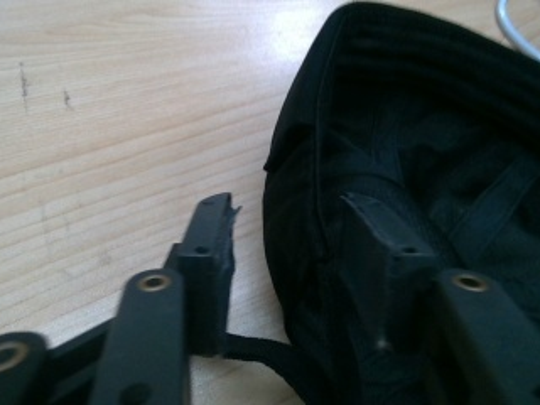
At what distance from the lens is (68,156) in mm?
169

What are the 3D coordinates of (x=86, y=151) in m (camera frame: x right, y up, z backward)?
(-0.089, 0.025, -0.172)

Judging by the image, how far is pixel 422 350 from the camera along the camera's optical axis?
0.074 metres

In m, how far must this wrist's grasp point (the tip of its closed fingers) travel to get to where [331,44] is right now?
0.057

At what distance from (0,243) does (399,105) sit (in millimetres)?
193

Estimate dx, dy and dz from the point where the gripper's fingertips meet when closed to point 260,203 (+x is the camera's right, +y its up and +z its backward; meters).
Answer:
(-0.008, 0.006, -0.057)

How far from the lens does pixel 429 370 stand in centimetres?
7.1

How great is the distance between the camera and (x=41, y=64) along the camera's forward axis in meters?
0.198

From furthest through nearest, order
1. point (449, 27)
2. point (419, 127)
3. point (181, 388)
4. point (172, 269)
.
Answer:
point (419, 127)
point (449, 27)
point (172, 269)
point (181, 388)

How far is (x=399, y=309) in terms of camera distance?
0.075m

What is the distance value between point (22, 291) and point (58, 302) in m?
0.015

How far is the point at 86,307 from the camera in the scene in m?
0.135

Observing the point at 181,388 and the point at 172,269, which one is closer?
the point at 181,388

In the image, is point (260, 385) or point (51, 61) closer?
point (260, 385)

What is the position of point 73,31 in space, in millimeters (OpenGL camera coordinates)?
(-121, 106, -216)

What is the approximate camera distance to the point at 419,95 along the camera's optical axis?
187 mm

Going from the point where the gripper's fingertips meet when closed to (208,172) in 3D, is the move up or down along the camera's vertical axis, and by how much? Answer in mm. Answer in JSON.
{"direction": "up", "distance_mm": 21}

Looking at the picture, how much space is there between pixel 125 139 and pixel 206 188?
0.050m

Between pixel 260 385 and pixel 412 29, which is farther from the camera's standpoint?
pixel 412 29

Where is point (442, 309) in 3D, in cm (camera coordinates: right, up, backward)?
(3.0, -1.8, -6.5)

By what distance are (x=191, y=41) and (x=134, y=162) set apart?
98 mm

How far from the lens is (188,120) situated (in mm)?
190

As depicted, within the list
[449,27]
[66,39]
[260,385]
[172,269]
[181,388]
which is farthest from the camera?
[66,39]

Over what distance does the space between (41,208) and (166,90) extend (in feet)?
0.296

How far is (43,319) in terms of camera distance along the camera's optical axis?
131 millimetres

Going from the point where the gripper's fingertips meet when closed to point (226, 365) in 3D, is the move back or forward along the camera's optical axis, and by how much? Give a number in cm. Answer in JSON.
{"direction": "forward", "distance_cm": 1.9}

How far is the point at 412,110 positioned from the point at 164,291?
0.544 ft
